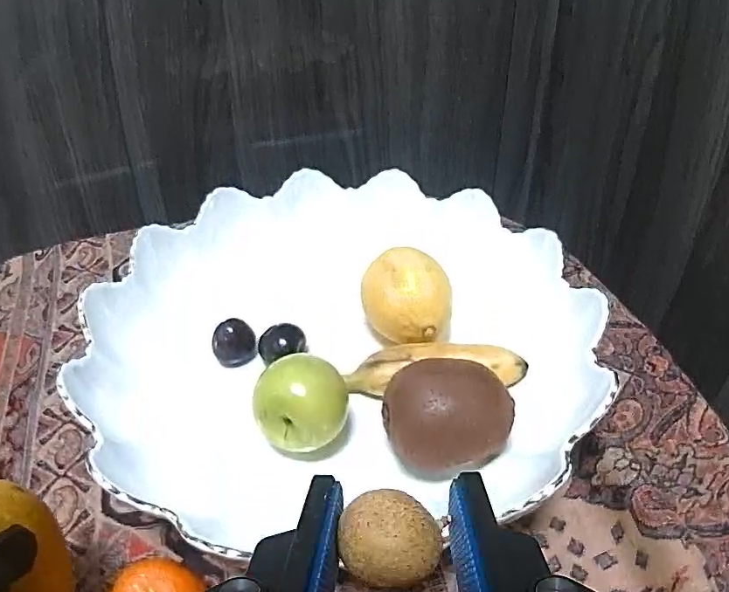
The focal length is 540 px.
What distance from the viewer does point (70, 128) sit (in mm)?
461

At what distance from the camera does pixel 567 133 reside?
0.522 meters

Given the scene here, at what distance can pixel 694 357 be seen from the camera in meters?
0.382

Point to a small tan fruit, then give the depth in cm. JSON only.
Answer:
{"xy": [389, 538], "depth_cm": 10.6}

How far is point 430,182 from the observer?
0.603 m

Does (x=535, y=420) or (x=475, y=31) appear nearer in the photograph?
(x=535, y=420)

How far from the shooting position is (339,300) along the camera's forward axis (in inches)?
14.23

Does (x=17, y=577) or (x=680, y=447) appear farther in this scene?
(x=680, y=447)

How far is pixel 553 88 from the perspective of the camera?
1.744ft

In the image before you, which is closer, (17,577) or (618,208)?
(17,577)

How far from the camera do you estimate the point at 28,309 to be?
1.223 feet

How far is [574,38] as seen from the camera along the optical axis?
470 millimetres

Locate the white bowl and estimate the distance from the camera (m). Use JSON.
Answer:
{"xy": [142, 411], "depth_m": 0.266}

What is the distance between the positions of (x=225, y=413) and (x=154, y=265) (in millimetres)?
106

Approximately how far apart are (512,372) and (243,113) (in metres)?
0.371

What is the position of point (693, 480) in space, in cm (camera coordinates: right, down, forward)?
(18.1, 9.8, 24.3)

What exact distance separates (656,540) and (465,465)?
0.100 m

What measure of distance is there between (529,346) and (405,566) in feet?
0.707

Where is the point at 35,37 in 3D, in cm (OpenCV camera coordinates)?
(-30.8, -24.8, 39.4)
